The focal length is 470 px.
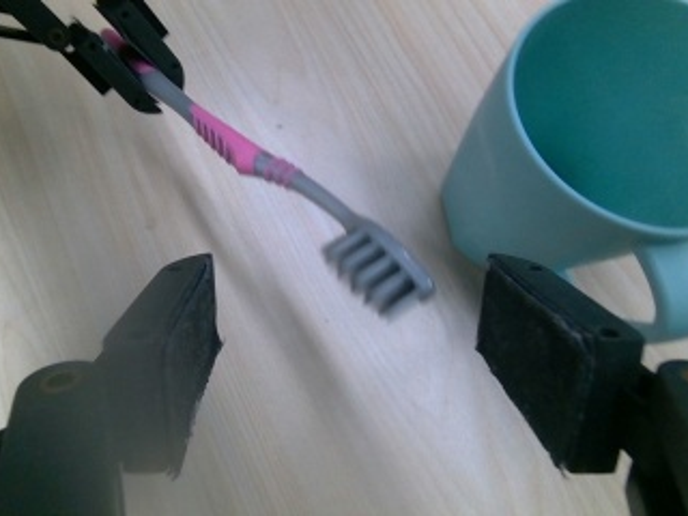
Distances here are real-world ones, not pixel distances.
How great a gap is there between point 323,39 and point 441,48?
0.223 feet

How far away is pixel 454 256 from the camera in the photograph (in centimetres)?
24.0

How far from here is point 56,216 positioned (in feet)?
0.74

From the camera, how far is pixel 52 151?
0.774ft

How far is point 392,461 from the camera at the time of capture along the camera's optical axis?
0.698 ft

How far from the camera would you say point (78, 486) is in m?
0.05

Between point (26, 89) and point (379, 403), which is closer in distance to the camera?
point (379, 403)

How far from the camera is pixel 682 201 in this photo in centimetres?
18.2

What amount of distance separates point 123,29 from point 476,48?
0.19 metres

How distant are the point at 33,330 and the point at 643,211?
275 mm

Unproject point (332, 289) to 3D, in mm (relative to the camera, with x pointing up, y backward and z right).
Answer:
(-15, -230, -6)

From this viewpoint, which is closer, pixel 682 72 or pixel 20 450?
pixel 20 450

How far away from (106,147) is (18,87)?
0.07 m

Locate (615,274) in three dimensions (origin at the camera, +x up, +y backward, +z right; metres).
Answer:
(-0.008, -0.246, 0.136)

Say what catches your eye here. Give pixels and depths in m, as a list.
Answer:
- teal mug (592,162): 0.228 m

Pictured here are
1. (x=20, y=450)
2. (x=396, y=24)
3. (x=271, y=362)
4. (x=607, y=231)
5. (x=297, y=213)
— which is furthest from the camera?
(x=396, y=24)

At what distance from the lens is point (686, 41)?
17.2cm

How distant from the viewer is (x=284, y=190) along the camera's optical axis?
24.1 centimetres
